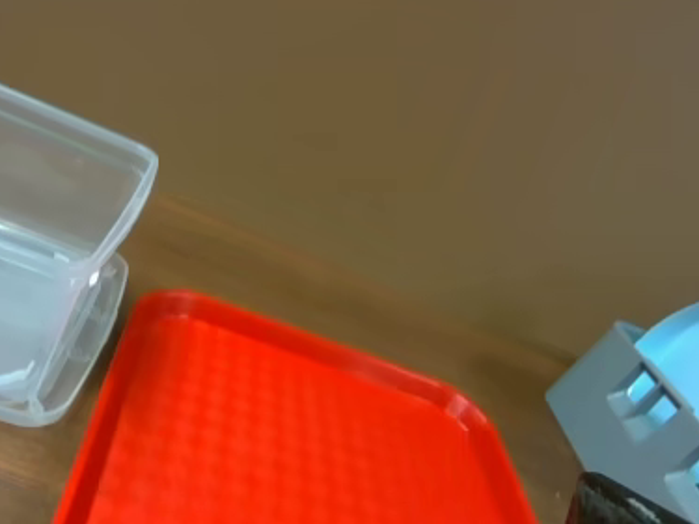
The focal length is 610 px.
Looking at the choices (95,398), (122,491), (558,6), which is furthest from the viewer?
(558,6)

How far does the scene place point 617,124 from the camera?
62.2 cm

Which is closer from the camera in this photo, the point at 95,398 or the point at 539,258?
the point at 95,398

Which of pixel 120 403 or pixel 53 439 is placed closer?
pixel 53 439

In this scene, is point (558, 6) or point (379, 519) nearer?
point (379, 519)

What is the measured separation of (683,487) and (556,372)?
0.234 m

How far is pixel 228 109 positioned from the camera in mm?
573

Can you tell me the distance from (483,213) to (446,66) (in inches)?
6.17

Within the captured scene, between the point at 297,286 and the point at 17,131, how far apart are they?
280mm

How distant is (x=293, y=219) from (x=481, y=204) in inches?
7.64

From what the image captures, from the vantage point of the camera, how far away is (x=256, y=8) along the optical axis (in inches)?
21.17

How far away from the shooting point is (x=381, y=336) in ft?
1.870

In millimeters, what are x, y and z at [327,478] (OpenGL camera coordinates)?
(-15, -136, -376)

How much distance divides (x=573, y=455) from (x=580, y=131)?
1.006 ft

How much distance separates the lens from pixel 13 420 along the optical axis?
11.55 inches

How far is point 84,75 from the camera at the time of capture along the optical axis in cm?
54.5

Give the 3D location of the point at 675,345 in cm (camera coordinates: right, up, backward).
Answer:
(29.2, -7.7, -57.8)

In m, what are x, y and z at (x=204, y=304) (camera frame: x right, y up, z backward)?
(-0.111, -0.033, -0.450)

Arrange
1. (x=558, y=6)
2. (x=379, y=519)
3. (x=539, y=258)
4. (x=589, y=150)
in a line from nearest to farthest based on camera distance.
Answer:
(x=379, y=519), (x=558, y=6), (x=589, y=150), (x=539, y=258)

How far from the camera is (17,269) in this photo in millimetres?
251

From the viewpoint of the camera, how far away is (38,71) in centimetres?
53.8

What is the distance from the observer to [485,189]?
25.11 inches

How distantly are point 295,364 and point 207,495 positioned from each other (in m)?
0.158
